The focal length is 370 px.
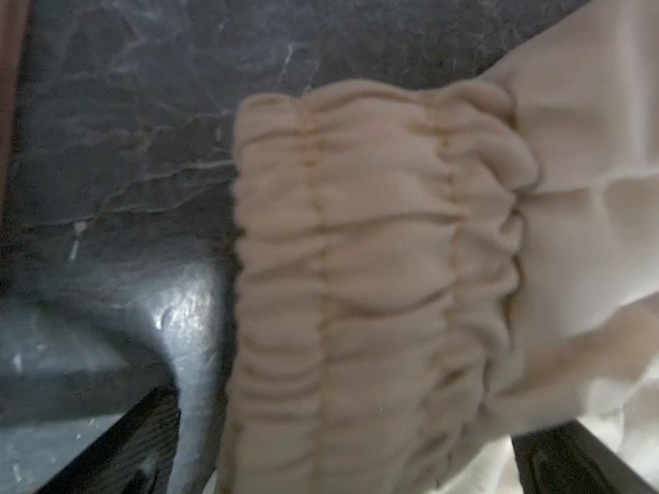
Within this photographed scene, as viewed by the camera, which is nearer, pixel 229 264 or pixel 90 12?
pixel 90 12

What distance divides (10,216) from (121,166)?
22 mm

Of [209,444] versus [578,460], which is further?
[209,444]

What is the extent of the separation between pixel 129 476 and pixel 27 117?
6.8 cm

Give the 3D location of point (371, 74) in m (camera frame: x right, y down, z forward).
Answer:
(0.010, -0.038, 0.083)

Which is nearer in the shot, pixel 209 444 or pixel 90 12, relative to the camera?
pixel 90 12

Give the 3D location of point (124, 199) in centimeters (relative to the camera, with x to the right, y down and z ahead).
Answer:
(-4.2, -1.0, 7.8)

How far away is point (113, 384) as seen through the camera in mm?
97

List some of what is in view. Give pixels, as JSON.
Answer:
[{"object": "beige shorts", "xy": [619, 176]}]

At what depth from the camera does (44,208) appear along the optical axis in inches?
2.93

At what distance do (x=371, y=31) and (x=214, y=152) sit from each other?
4.3 centimetres

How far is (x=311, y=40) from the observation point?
0.248ft

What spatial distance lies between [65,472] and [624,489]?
3.75 inches

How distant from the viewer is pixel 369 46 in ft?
0.262

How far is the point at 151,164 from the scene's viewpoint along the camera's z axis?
0.077 m

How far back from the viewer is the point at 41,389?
9.1 cm

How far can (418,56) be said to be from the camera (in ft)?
0.277

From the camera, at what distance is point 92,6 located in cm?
6.2
